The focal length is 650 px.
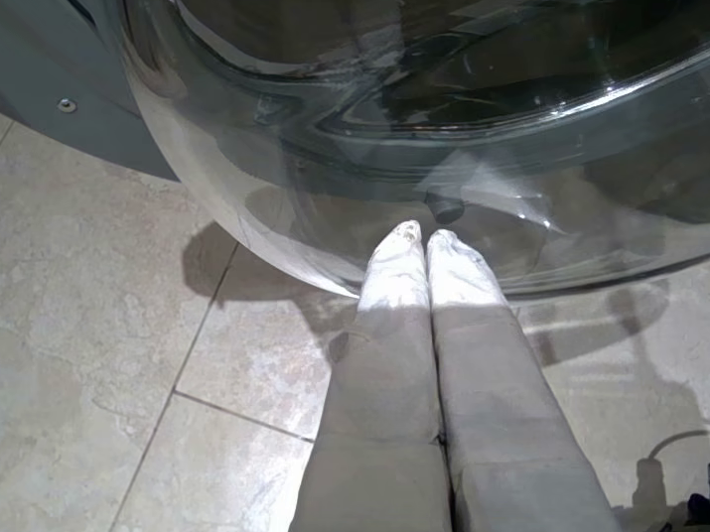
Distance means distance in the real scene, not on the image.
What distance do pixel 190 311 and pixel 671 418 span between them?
552 millimetres

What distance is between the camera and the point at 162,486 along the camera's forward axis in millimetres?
676

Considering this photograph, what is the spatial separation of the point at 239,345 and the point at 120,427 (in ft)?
0.51

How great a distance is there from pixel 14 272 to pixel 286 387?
0.34 metres

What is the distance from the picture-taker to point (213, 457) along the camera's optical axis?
2.251 ft

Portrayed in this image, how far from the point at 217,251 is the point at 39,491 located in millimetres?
322

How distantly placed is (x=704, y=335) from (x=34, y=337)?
0.76 m

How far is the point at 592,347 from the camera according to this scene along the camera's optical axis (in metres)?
0.73

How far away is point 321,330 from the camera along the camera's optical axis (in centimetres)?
73.3

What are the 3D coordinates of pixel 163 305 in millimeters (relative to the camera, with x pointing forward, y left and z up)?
(738, 220, -45)

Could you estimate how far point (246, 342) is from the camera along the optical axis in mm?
727

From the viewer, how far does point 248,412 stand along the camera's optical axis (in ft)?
2.30

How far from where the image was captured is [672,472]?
67.8 cm

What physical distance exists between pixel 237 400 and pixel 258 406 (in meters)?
0.02

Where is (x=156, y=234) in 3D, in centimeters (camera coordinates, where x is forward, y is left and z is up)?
(76.6, 23.5, 3.6)

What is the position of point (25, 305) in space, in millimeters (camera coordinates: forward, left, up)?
(736, 377, -45)

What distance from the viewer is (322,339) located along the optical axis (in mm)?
730

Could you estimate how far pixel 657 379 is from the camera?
0.71m
